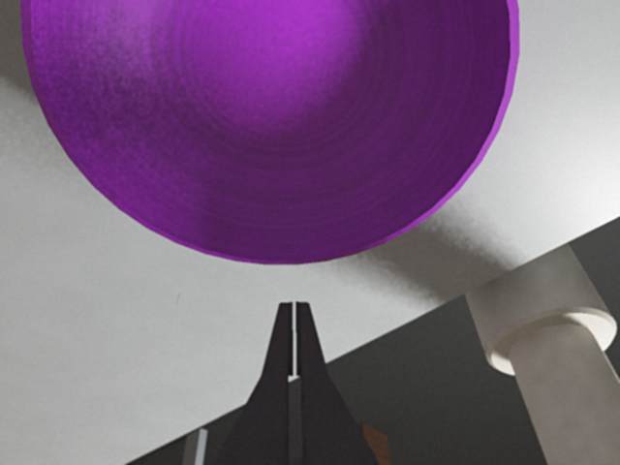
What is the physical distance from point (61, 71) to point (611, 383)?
336 mm

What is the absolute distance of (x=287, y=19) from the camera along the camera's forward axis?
7.18 inches

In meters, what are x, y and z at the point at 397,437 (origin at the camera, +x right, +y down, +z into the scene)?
(0.453, 1.060, 2.346)

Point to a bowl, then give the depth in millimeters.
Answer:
[274, 113], 211 millimeters

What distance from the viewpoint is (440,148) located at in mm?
198

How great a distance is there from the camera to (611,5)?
0.185 metres

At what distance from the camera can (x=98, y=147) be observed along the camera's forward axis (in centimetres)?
18.7

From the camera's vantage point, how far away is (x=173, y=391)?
0.405m

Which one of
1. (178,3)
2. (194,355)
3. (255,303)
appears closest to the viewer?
(178,3)

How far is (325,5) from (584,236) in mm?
1422

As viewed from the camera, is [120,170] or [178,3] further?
[120,170]

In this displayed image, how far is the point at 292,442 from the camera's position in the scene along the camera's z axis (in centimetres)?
235.7

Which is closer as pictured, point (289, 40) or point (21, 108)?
point (289, 40)

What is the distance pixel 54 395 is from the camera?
0.404 m

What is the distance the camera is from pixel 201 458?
6.963 feet

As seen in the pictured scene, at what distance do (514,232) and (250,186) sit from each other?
0.163 m

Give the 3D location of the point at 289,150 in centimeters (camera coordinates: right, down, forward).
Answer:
(-1.0, -4.1, 22.5)

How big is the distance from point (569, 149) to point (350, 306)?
0.550 feet
